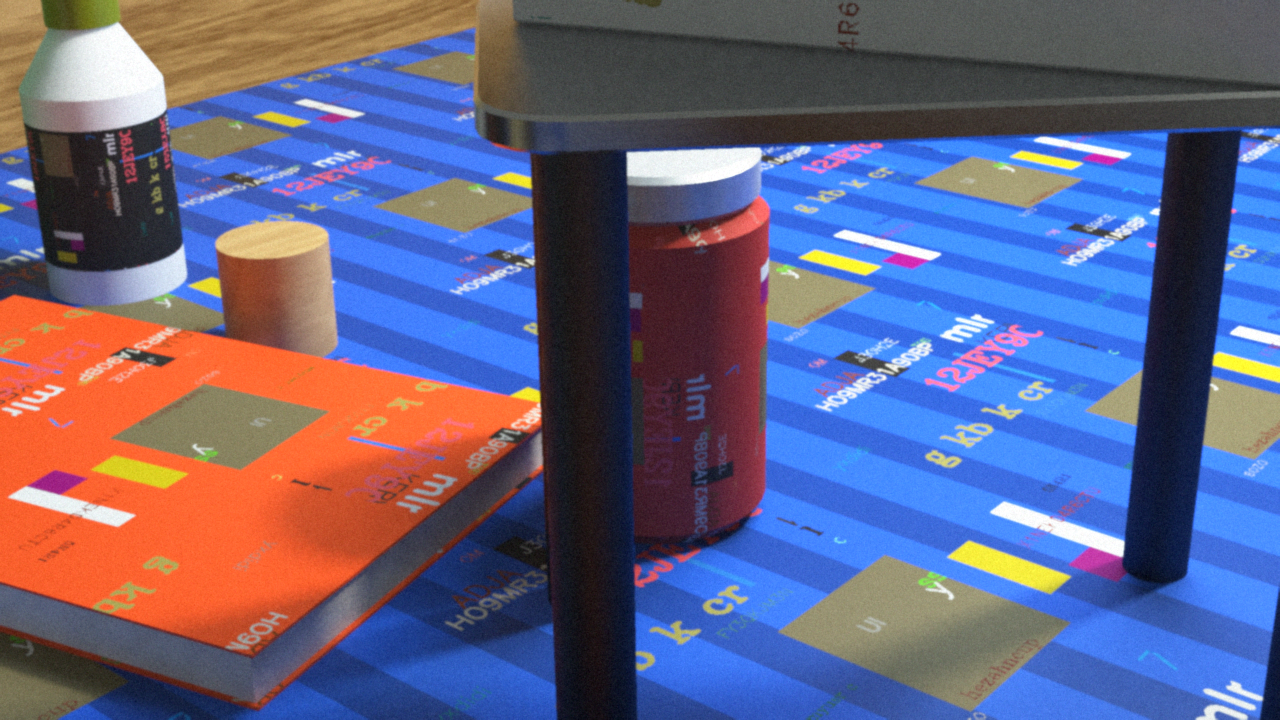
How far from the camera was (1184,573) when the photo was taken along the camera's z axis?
537 millimetres

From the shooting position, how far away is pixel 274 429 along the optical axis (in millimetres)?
599

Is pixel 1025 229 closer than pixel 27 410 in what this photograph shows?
No

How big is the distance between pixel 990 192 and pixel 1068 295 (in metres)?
0.136

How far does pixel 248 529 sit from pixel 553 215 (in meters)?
0.211

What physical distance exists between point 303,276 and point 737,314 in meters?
0.216

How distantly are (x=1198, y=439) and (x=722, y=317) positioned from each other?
14.1 cm

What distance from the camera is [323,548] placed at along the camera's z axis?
1.723 feet

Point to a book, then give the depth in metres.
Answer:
[226,494], 0.557 metres

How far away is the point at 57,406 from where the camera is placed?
0.619 metres

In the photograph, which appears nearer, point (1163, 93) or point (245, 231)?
point (1163, 93)

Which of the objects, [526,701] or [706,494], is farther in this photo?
[706,494]

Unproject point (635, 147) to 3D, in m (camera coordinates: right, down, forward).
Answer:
(-0.001, -0.042, 0.359)

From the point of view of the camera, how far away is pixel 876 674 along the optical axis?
1.616 feet

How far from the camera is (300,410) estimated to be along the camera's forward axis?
613mm

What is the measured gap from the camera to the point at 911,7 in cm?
39.1

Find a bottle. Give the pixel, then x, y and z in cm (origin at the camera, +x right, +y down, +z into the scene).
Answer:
(101,160), at (-21.8, -8.1, 72.8)

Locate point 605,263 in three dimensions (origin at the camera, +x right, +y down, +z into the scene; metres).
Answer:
(-0.007, -0.020, 0.372)

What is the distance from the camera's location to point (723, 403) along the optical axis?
21.30 inches
